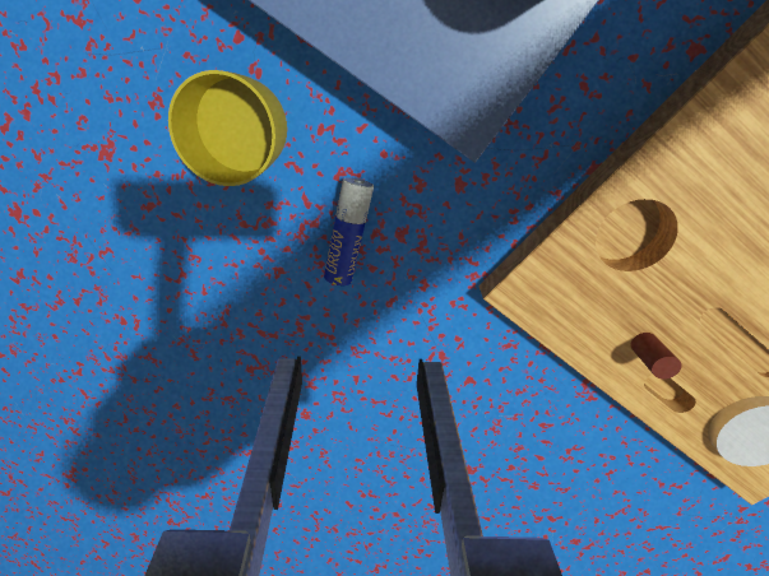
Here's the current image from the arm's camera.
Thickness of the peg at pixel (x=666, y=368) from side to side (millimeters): 12 mm
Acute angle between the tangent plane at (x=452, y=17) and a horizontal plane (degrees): 0 degrees
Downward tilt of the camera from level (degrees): 64 degrees
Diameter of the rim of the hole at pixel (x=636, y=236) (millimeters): 32 mm
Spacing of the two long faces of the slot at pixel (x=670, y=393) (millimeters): 12 mm
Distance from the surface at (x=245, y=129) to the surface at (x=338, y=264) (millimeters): 74 mm
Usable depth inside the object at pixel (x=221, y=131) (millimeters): 21 mm
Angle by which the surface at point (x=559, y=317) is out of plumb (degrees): 90 degrees
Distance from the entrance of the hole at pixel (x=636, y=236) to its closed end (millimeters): 14 mm
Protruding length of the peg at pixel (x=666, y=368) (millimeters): 20 mm
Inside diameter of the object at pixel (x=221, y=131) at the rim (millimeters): 42 mm
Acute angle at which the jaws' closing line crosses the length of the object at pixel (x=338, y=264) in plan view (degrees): 79 degrees
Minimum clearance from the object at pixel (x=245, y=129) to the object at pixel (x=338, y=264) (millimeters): 30 mm
